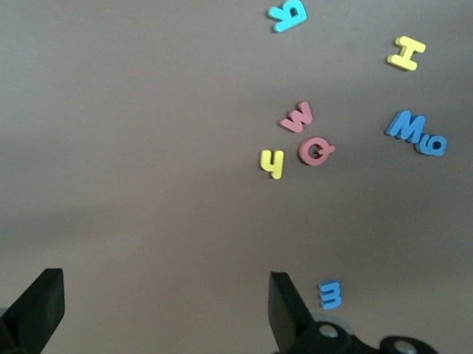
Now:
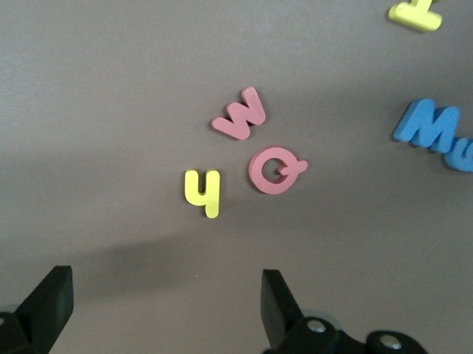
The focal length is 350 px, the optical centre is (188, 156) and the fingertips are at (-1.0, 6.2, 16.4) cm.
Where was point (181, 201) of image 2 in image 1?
[258, 168]
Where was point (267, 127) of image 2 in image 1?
[312, 125]
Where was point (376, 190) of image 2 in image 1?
[374, 165]
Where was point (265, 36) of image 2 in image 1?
[315, 71]
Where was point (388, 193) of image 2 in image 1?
[381, 167]
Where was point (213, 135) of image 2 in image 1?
[280, 129]
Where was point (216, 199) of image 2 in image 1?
[280, 167]
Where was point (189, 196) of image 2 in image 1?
[263, 165]
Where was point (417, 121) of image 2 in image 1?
[400, 124]
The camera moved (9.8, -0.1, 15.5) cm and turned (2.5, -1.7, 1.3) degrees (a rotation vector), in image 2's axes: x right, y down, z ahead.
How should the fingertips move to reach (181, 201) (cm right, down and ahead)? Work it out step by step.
Same point in image 1: (258, 168)
Lens distortion: small
Corrected for the turn = (258, 168) rotated by (-2.5, 1.7, -1.3) degrees = (269, 182)
Parallax in x = 269 − 181 = 88 px
Pixels from centre = 269 − 188 = 81 px
Depth = (focal length × move right − pixels from centre × move ahead) ÷ parallax = (350 × 9.8 − 81 × 15.5) ÷ 88 = (3430 − 1255.5) ÷ 88 = 2174.5 ÷ 88 = 24.7 cm
Right of the camera = (x − centre x) × depth ÷ focal length = (181 − 188) × 24.7 ÷ 350 = -0.5 cm
Down from the camera = (y − centre y) × depth ÷ focal length = (201 − 156) × 24.7 ÷ 350 = 3.2 cm
Offset = (right, down, depth) − fingertips = (-0.5, 3.2, 24.7) − (-1.0, 6.2, 16.4) = (0.5, -3.0, 8.3) cm
Would the fingertips close on that exact spot? no
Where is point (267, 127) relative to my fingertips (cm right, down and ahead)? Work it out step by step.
Same point in image 1: (312, 125)
Lens distortion: small
Corrected for the turn = (312, 125) rotated by (-2.5, 1.7, -1.3) degrees = (323, 137)
Parallax in x = 323 − 267 = 56 px
Pixels from centre = 323 − 188 = 135 px
Depth = (focal length × move right − pixels from centre × move ahead) ÷ parallax = (350 × 9.8 − 135 × 15.5) ÷ 56 = (3430 − 2092.5) ÷ 56 = 1337.5 ÷ 56 = 23.9 cm
Right of the camera = (x − centre x) × depth ÷ focal length = (267 − 188) × 23.9 ÷ 350 = 5.4 cm
Down from the camera = (y − centre y) × depth ÷ focal length = (127 − 156) × 23.9 ÷ 350 = -2.0 cm
Offset = (right, down, depth) − fingertips = (5.4, -2.0, 23.9) − (-1.0, 6.2, 16.4) = (6.4, -8.2, 7.5) cm
Would the fingertips close on that exact spot? no
